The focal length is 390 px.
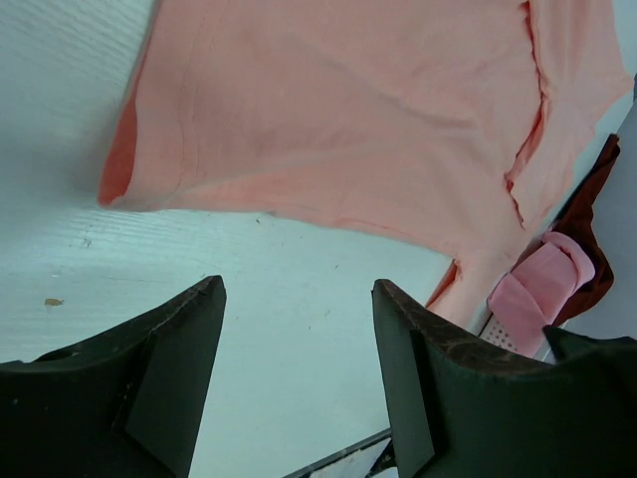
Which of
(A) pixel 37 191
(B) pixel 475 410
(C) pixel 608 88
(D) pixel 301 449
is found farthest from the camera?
(C) pixel 608 88

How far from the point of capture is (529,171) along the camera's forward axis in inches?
18.42

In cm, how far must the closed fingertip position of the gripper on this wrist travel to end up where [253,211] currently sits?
7.9

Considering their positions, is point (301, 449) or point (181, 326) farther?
point (301, 449)

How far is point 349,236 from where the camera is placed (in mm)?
294

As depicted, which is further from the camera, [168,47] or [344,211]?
[344,211]

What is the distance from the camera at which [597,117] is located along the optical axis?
56.9 cm

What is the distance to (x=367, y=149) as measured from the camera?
25.9 centimetres

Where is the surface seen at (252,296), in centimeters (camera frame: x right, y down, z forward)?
(-3.8, 3.4, 25.2)

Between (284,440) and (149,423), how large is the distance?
0.332m

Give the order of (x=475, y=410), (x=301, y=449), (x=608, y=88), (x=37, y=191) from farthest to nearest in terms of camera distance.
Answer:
(x=608, y=88), (x=301, y=449), (x=37, y=191), (x=475, y=410)

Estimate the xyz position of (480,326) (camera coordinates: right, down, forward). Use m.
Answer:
(0.296, 0.146, 0.681)

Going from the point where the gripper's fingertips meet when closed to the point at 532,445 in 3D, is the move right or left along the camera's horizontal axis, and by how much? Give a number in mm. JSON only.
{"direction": "right", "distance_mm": 32}

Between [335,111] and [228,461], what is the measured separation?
28.9 centimetres

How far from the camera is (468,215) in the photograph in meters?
0.422

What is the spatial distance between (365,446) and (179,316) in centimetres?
52.4

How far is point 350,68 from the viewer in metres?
0.217

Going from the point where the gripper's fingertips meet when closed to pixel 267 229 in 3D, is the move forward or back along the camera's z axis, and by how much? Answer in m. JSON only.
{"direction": "forward", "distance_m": 0.084}

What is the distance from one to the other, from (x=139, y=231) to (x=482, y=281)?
513 mm

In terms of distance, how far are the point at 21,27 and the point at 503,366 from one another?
0.533 feet

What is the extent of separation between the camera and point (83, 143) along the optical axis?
148 mm

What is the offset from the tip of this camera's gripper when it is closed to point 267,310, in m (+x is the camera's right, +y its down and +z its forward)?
(-0.025, 0.029, 0.118)

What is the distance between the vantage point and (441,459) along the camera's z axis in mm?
74

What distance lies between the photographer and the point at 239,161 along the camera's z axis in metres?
0.195

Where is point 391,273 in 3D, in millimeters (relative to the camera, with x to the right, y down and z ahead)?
(76, 29, 367)

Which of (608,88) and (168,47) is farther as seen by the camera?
(608,88)

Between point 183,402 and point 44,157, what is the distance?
0.105 m
